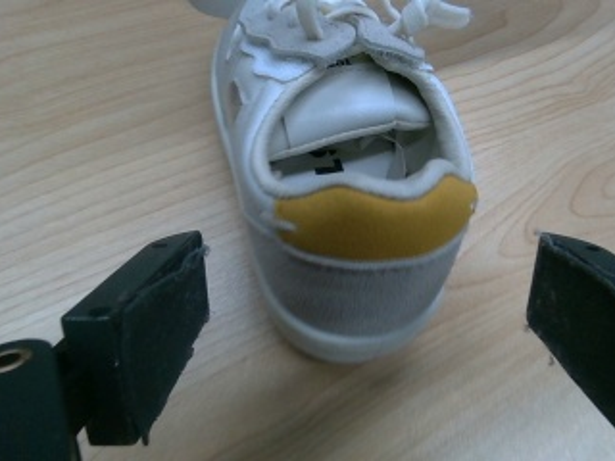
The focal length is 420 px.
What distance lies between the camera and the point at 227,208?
0.533ft

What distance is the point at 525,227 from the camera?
6.66 inches

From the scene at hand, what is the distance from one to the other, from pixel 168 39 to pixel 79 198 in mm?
98

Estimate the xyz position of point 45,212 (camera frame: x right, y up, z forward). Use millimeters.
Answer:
(-95, 7, 155)

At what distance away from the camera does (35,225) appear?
5.98 inches

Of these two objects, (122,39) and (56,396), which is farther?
(122,39)

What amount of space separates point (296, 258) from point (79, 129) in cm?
12.8

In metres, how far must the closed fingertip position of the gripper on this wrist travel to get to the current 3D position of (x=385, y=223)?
0.025

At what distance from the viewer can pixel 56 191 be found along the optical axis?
160 mm

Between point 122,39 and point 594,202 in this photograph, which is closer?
point 594,202

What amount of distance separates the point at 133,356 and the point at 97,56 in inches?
7.08

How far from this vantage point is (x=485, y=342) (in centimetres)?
14.3

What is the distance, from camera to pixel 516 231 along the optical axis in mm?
168

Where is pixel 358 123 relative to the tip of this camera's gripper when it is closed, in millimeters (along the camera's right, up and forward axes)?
(0, 40, 15)

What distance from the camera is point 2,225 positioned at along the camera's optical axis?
0.151 meters

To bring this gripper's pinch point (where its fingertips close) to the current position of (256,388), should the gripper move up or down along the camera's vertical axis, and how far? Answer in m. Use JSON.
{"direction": "down", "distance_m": 0.042}

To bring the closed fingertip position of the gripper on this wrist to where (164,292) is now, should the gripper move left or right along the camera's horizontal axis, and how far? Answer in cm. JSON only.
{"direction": "left", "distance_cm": 4.2}

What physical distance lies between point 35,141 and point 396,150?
14.2 centimetres

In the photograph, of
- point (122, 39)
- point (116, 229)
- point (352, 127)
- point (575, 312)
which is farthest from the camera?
point (122, 39)

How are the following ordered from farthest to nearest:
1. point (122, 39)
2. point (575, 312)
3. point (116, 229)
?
1. point (122, 39)
2. point (116, 229)
3. point (575, 312)

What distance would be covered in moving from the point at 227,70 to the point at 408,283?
0.324 ft

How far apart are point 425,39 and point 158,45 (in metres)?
0.141

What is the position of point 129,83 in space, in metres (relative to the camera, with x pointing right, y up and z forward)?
(-0.080, 0.066, 0.191)

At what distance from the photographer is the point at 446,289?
0.499 ft

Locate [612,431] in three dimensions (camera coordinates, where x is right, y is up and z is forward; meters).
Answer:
(0.100, -0.066, 0.130)

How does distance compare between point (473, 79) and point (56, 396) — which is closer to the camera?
point (56, 396)

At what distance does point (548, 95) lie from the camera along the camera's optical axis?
21.4 cm
